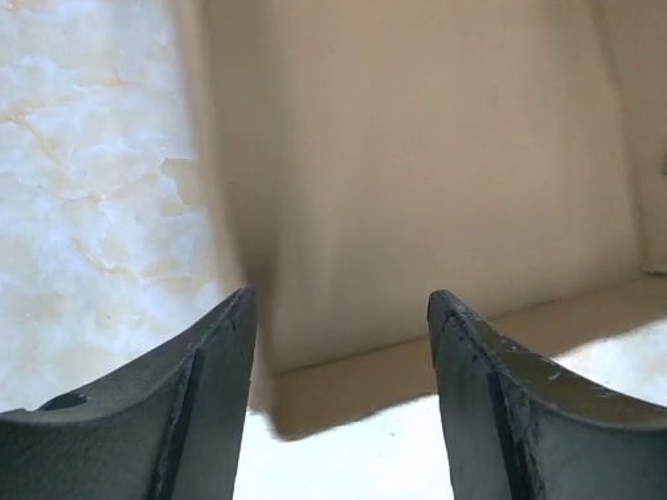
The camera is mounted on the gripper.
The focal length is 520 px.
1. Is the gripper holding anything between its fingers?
No, there is nothing held between the gripper's fingers.
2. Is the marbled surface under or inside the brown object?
Under
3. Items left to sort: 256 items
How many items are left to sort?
There are 256 items left to sort.
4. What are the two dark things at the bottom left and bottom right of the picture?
The gripper's fingers
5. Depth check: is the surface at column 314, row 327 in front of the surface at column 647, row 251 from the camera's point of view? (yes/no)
yes
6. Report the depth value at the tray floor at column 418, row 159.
27.1 cm
